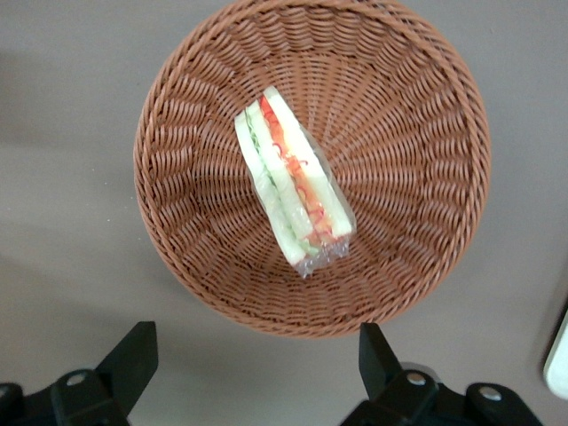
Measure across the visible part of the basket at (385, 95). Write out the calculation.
Real span ~ 28.7 cm
Edges: (135, 169), (489, 169)
Apparent span = 489 - 135 = 354 px
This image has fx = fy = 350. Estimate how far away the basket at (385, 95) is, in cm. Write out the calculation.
Distance from the camera = focal length * real span / apparent span = 350 * 28.7 / 354 = 28.4 cm
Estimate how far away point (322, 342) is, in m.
0.385
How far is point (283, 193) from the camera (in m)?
0.237
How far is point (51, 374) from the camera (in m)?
0.406
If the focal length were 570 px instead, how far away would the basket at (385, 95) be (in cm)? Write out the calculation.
Distance from the camera = focal length * real span / apparent span = 570 * 28.7 / 354 = 46.2 cm
